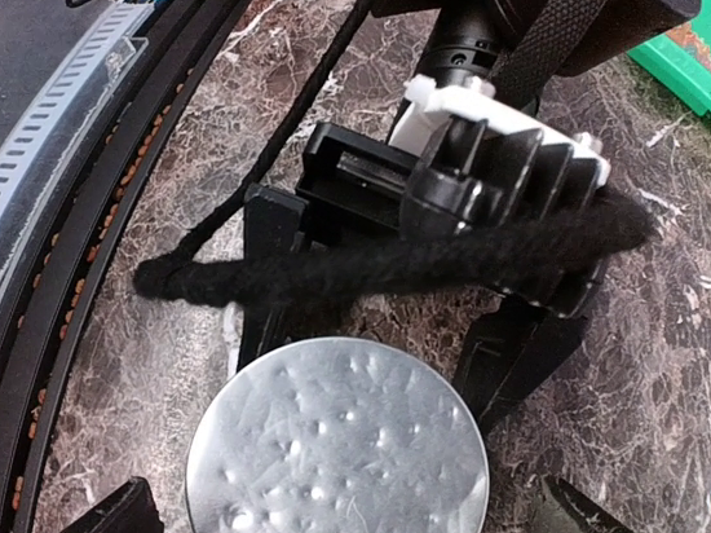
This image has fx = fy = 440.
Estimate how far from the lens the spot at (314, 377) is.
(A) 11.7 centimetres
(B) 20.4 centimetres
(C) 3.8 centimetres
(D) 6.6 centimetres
A
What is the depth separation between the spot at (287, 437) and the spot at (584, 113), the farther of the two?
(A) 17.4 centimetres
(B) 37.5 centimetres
A
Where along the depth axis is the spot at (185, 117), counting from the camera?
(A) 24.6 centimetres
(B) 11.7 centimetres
A
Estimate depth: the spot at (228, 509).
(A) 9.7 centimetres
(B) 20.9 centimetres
A
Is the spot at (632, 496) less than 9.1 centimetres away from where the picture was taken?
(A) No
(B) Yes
A
